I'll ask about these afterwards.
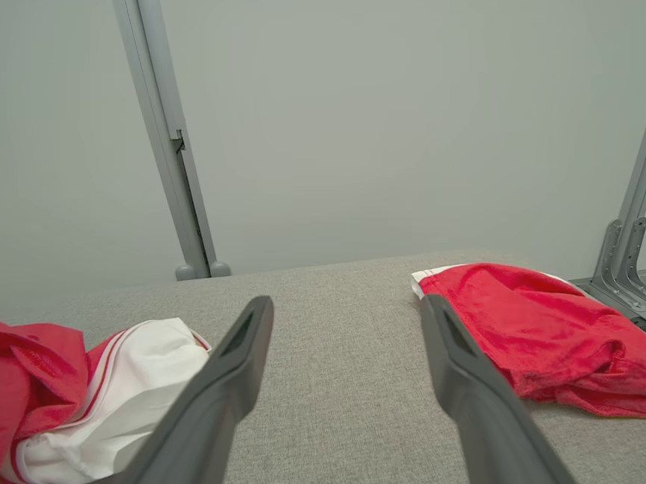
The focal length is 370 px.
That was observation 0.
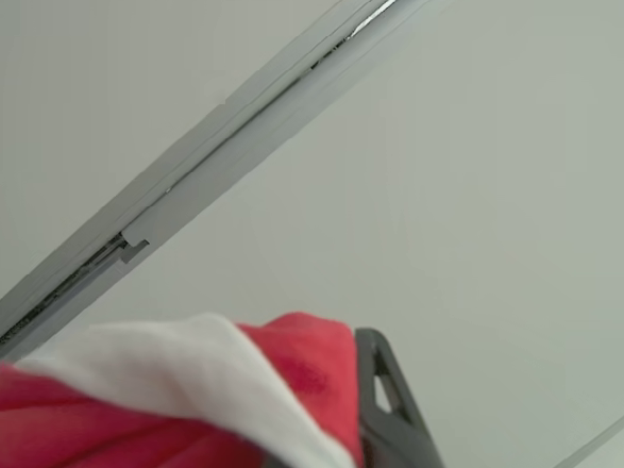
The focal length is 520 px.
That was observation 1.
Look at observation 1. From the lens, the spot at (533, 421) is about 36 in away.
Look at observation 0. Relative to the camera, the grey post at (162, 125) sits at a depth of 26 in.
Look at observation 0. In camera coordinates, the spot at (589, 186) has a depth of 32 in.
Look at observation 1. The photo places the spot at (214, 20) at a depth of 20 in.
